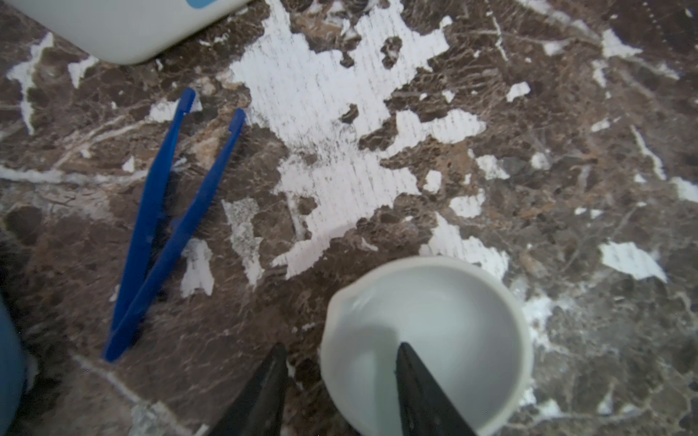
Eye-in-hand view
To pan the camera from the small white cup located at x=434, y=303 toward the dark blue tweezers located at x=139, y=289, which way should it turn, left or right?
Left
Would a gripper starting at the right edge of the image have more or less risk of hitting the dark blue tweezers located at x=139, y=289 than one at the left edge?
Less
